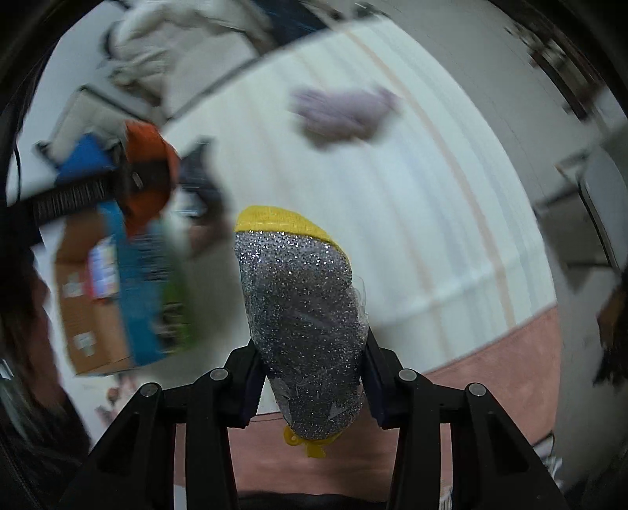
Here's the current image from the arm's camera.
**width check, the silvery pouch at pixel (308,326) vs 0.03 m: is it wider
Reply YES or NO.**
YES

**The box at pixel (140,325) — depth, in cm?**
20.7 cm

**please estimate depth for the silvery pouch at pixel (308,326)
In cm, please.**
8.6 cm

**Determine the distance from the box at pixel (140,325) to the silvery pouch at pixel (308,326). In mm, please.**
225 mm

